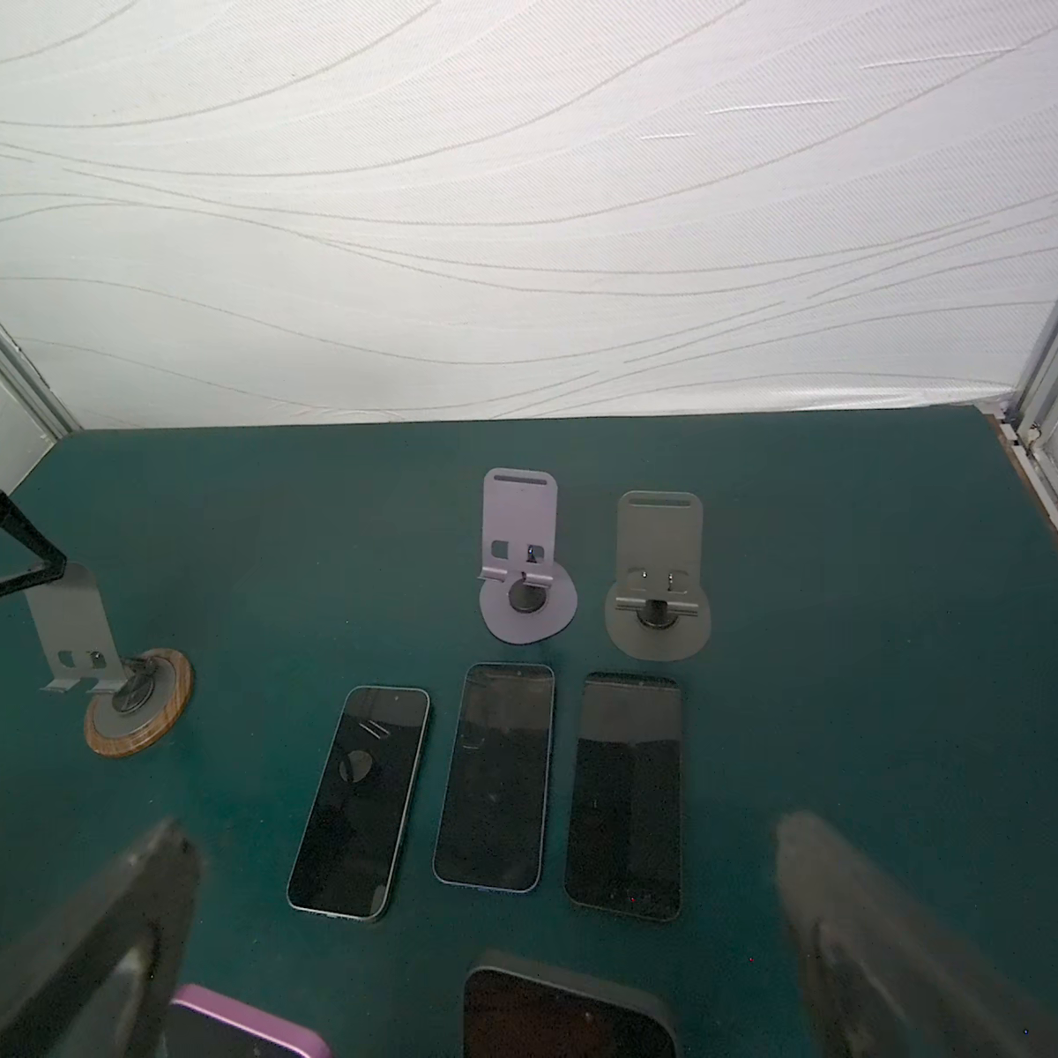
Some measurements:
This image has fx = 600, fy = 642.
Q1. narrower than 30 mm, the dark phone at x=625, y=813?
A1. No

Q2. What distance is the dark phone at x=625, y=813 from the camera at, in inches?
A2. Around 15.3 in

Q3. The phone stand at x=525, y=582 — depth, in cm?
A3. Around 47.0 cm

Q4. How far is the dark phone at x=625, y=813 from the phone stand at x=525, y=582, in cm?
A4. Around 16.6 cm

